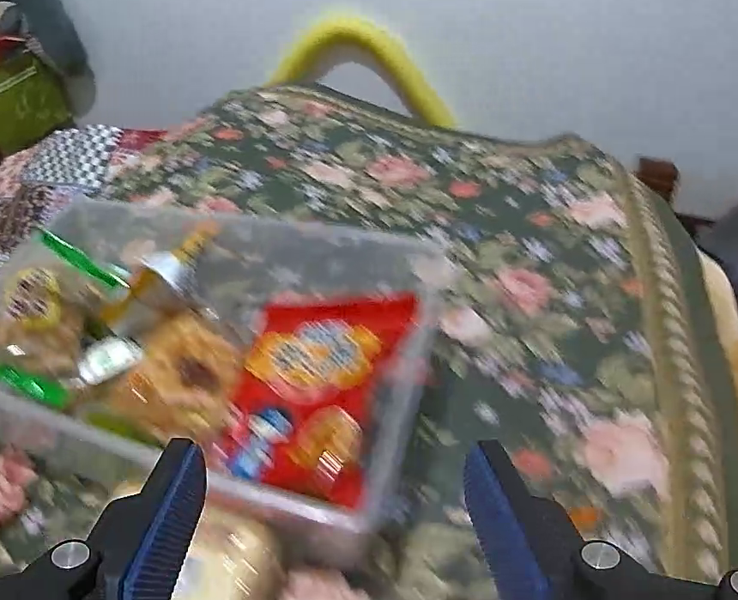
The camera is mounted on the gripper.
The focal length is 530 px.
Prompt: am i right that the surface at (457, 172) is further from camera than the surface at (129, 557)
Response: Yep.

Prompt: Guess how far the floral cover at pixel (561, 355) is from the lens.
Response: About 332 millimetres.

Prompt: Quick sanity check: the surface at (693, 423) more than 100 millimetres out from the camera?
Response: Yep.

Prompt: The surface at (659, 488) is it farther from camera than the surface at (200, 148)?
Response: Nope.

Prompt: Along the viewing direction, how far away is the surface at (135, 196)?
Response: About 501 millimetres.

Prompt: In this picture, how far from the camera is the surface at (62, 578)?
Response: About 61 millimetres.

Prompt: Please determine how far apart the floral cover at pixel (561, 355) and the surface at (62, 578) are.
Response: About 321 millimetres.

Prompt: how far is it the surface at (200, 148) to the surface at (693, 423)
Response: About 510 millimetres.

